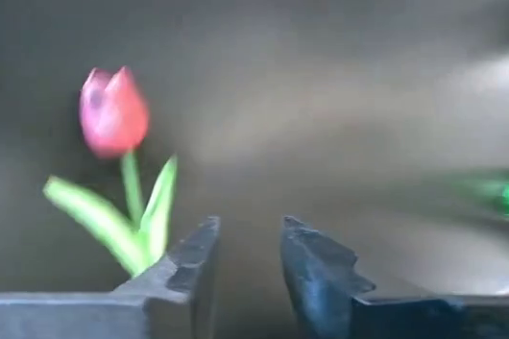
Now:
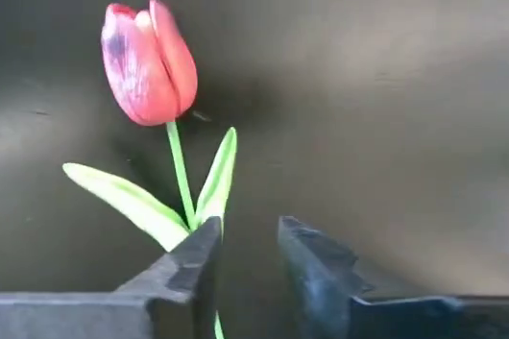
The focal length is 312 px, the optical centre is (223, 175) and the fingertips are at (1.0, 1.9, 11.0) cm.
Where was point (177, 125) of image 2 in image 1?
[132, 153]
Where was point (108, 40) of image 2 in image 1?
[89, 95]
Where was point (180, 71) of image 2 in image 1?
[138, 115]
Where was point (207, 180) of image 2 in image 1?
[151, 199]
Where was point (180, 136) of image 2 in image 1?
[134, 162]
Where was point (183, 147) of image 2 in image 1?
[137, 171]
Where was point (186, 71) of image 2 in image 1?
[144, 113]
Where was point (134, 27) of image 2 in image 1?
[110, 86]
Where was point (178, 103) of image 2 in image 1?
[136, 135]
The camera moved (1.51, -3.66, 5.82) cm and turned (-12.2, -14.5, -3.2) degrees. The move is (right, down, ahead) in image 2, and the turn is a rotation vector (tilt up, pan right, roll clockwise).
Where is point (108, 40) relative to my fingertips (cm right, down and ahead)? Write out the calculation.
Match in image 1: (89, 95)
Lens distortion: small
With the camera's turn undone = (89, 95) rotated by (12.2, 14.5, 3.2) degrees = (175, 22)
Shift in x = 175 - 108 = 67 px
Pixels from centre = 175 - 223 = -48 px
Depth = (focal length * move right - pixels from centre * move ahead) / shift = (312 * 1.51 - (-48) * 5.82) / 67 = (471.12 - (-279.36)) / 67 = 750.48 / 67 = 11.2 cm
Right of the camera = (x - centre x) * depth / focal length = (108 - 223) * 11.2 / 312 = -4.1 cm
Down from the camera = (y - centre y) * depth / focal length = (40 - 175) * 11.2 / 312 = -4.8 cm
Offset = (right, down, depth) - fingertips = (-4.1, -4.8, 11.2) - (1.0, 1.9, 11.0) = (-5.1, -6.7, 0.2) cm
Would closing now pinch that exact spot? no
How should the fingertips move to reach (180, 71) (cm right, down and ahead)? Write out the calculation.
Match in image 1: (138, 115)
Lens distortion: small
With the camera's turn undone = (138, 115) rotated by (12.2, 14.5, 3.2) degrees = (222, 43)
Shift in x = 222 - 180 = 42 px
Pixels from centre = 222 - 223 = -1 px
Depth = (focal length * move right - pixels from centre * move ahead) / shift = (312 * 1.51 - (-1) * 5.82) / 42 = (471.12 - (-5.82)) / 42 = 476.94 / 42 = 11.4 cm
Right of the camera = (x - centre x) * depth / focal length = (180 - 223) * 11.4 / 312 = -1.6 cm
Down from the camera = (y - centre y) * depth / focal length = (71 - 175) * 11.4 / 312 = -3.8 cm
Offset = (right, down, depth) - fingertips = (-1.6, -3.8, 11.4) - (1.0, 1.9, 11.0) = (-2.6, -5.7, 0.4) cm
Would closing now pinch that exact spot? no
